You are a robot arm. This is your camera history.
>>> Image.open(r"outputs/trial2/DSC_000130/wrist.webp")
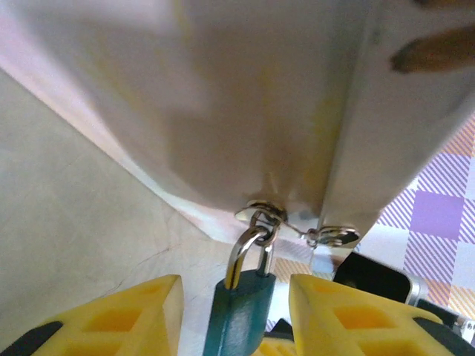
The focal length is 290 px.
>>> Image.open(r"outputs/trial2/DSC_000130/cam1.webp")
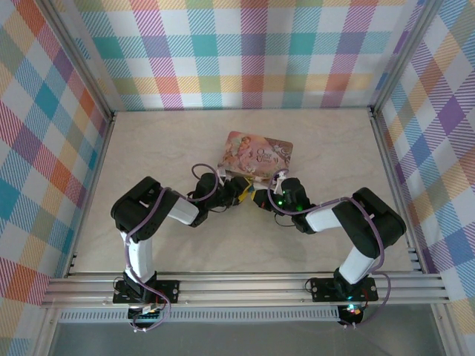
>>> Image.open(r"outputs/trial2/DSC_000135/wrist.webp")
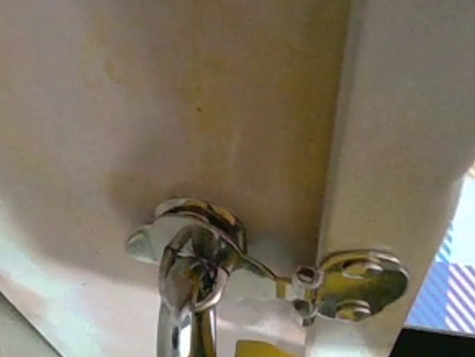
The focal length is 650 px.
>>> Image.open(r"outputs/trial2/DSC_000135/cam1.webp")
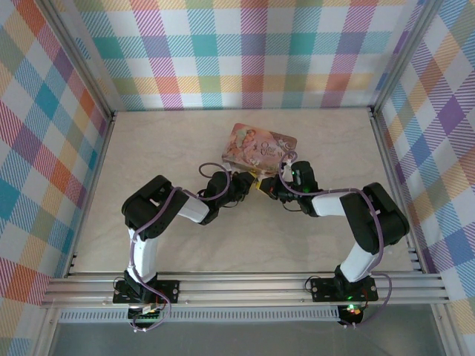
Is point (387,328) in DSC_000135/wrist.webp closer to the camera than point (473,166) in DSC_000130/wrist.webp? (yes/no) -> yes
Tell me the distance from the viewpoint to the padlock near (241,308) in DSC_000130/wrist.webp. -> 0.088 metres
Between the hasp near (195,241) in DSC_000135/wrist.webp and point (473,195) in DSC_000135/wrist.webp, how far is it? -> 0.627 metres
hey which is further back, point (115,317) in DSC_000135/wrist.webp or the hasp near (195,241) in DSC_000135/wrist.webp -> point (115,317) in DSC_000135/wrist.webp
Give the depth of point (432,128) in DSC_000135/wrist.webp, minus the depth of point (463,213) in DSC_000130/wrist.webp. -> -0.521 metres
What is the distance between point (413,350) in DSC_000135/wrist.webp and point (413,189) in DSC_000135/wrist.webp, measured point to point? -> 0.115 metres
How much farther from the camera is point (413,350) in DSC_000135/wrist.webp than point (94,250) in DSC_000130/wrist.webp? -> 0.075 metres
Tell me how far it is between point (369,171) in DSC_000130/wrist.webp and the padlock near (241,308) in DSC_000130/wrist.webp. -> 0.054 metres
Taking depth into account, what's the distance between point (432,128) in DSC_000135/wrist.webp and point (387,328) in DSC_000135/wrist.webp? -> 0.057 metres
